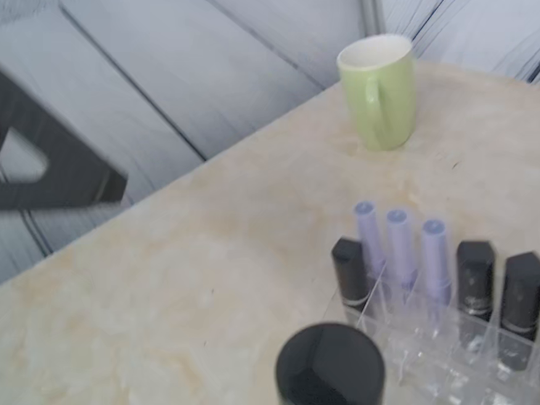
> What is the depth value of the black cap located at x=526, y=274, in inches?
It's about 8.1 in away.
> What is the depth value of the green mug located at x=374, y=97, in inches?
It's about 16.6 in away.
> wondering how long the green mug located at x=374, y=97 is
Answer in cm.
About 11.8 cm.
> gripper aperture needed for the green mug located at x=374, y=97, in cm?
It's about 7.4 cm across.
